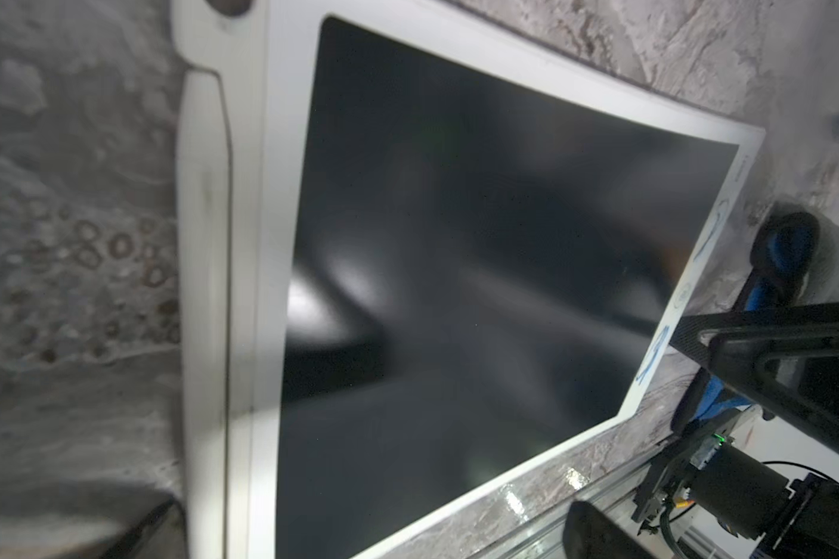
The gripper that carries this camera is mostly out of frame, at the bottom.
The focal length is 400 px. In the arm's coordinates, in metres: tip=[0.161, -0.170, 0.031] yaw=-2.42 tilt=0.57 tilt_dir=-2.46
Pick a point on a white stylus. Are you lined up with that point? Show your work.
White stylus: pixel (206, 332)
Spot straight below the gripper: (331, 458)
Error right in the picture ≈ -0.025 m
Error up in the picture ≈ 0.047 m
Picture right, in the arm's axes = (cos(yaw), sin(yaw)) = (cos(-2.42), sin(-2.42)) = (-0.751, -0.661)
Picture up, in the arm's axes = (-sin(yaw), cos(yaw)) = (0.661, -0.751)
Move = error right × picture right + error up × picture up = -0.025 × (-0.751, -0.661) + 0.047 × (0.661, -0.751) = (0.050, -0.019) m
Target = tip + move = (0.161, -0.170) + (0.050, -0.019) = (0.211, -0.189) m
Distance to move = √(0.050² + (-0.019)²) = 0.053 m
Lined up (within 0.02 m)? 0.053 ≥ 0.02, so no
